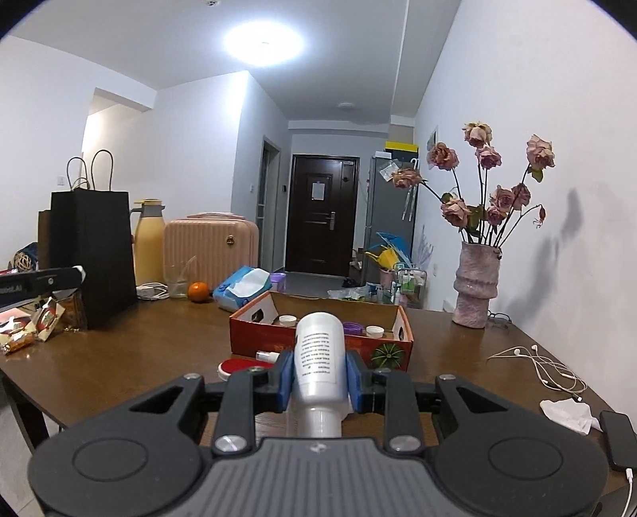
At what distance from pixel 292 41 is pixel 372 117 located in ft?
7.51

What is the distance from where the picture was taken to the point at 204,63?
2395 millimetres

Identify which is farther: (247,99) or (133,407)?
(247,99)

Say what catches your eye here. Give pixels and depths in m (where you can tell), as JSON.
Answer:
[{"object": "orange cardboard box", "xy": [260, 337], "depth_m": 0.519}, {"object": "caps", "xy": [288, 318]}, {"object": "wooden table", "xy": [131, 346], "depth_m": 0.505}]

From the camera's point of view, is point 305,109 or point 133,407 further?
point 305,109

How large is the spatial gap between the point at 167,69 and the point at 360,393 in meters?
3.84

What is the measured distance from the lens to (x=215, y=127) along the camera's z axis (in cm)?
284.0

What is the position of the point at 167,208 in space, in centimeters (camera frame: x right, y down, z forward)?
(-180.4, -92.6, 308.7)

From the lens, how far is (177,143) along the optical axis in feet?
9.61

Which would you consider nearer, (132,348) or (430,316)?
(132,348)

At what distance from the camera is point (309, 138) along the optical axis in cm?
480.0

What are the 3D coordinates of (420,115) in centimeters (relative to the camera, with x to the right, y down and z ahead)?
(119.4, -205.8, 296.2)

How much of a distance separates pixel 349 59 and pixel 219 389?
10.887 feet

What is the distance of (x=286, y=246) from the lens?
5270mm

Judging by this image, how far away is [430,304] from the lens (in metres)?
2.16

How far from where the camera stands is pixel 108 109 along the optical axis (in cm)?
295.1

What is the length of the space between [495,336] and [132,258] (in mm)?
1061

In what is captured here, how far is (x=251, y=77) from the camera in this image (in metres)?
2.79
